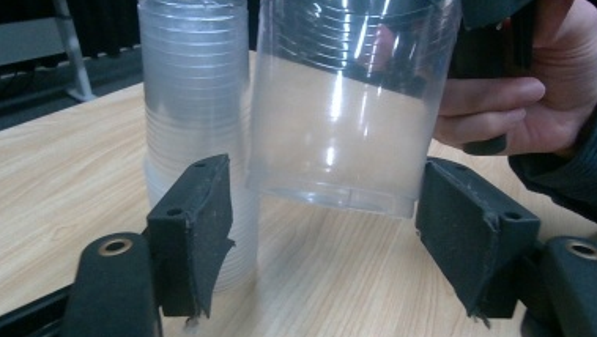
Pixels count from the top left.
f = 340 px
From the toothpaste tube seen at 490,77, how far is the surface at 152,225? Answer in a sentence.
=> This photo doesn't show any toothpaste tube.
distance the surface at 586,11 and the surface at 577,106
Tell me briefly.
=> ~60 millimeters
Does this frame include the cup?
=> yes
